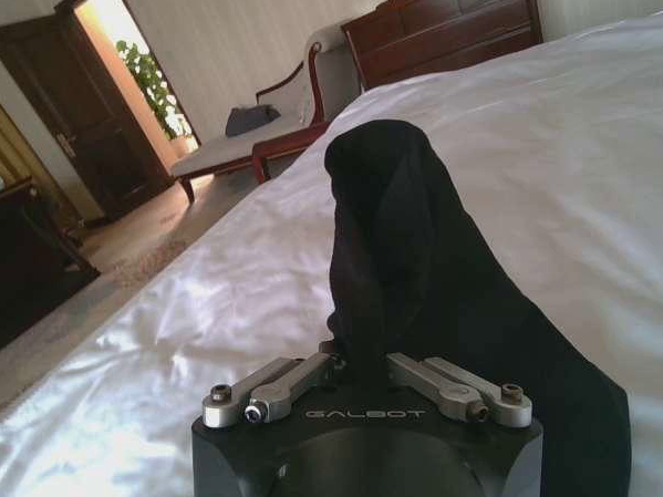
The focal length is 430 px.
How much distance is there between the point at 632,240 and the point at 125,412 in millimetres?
545

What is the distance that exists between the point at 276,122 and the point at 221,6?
42.69 inches

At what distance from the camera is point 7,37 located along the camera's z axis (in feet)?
12.701

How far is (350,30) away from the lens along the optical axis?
9.440 ft

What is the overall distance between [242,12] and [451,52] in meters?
1.866

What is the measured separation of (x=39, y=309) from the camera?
2.883 m

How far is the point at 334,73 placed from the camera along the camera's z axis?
9.926 ft

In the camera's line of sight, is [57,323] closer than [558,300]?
No

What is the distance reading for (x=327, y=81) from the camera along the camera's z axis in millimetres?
2966

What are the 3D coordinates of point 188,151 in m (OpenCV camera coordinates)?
(-1.714, -1.169, 5.190)

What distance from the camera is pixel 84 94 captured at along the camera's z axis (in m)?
4.356

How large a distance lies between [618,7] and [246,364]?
10.729 ft

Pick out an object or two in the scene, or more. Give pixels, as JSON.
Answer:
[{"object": "cloth", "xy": [393, 234]}]

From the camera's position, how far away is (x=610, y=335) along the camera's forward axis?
1.119 feet

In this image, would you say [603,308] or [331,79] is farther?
[331,79]

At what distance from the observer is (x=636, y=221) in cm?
42.7

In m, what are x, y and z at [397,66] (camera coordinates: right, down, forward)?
(0.441, -1.208, 2.881)

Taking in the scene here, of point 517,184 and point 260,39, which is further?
point 260,39
